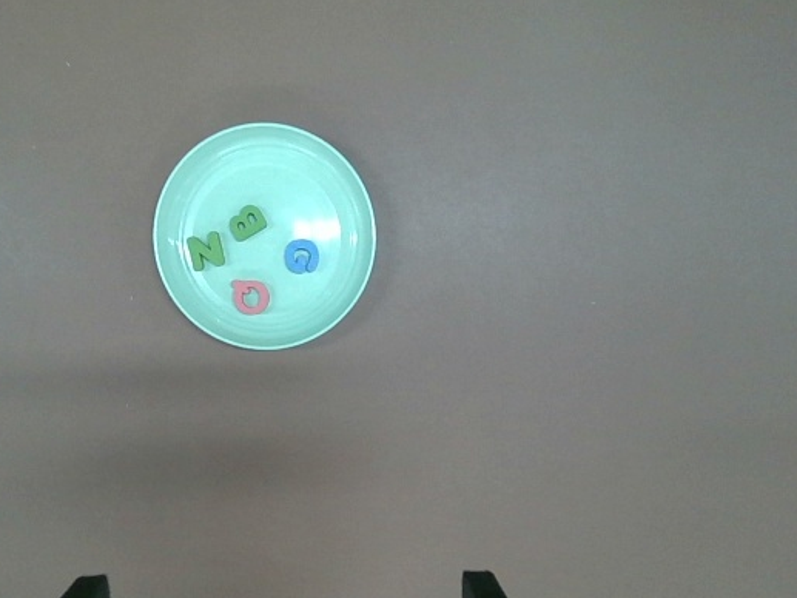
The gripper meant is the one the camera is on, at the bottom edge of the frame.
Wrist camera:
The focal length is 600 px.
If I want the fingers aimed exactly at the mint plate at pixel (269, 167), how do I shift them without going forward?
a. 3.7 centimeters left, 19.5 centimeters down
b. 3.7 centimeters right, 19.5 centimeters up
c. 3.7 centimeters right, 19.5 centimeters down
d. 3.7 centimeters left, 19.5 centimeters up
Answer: d.
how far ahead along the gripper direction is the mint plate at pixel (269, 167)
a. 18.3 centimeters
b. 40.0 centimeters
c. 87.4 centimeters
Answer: b.
